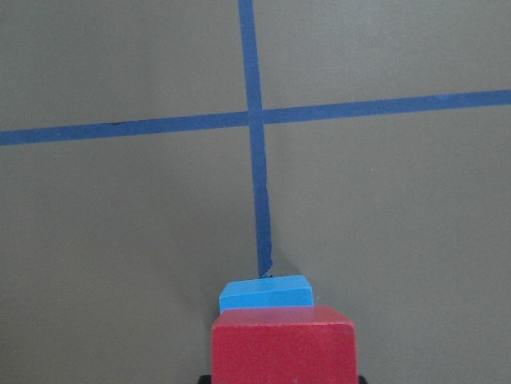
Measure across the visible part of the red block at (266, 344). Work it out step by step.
Real size: about 5.6 cm
Edge pixels: (211, 344), (355, 344)
Apparent size = 355 - 211 = 144 px
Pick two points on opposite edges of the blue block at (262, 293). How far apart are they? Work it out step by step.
Real size: about 5.0 cm
Edge pixels: (220, 296), (312, 290)
Apparent size = sqrt((312 - 220)^2 + (296 - 290)^2) = 92 px
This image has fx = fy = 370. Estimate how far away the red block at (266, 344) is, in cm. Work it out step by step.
Depth = focal length * real size / apparent size = 370 * 5.6 / 144 = 14.4 cm
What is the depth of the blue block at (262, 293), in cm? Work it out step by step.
Depth = focal length * real size / apparent size = 370 * 5.0 / 92 = 20.1 cm
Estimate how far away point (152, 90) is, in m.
0.255
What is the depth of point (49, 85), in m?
0.258
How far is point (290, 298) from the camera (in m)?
0.194
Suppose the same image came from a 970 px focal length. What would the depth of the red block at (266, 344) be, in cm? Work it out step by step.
Depth = focal length * real size / apparent size = 970 * 5.6 / 144 = 37.7 cm
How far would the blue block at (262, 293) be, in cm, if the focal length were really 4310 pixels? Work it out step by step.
Depth = focal length * real size / apparent size = 4310 * 5.0 / 92 = 234.2 cm
